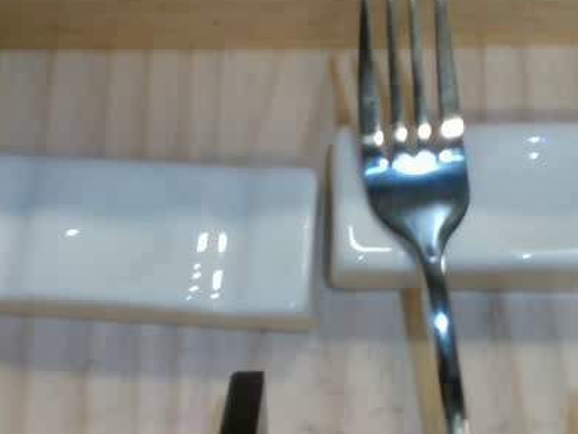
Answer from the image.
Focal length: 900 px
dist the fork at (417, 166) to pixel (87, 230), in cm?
9.0 centimetres
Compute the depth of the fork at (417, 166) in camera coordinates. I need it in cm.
23.3 centimetres
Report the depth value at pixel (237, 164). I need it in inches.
10.4 inches
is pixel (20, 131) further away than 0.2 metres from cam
yep
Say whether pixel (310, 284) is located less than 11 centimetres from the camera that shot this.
nope
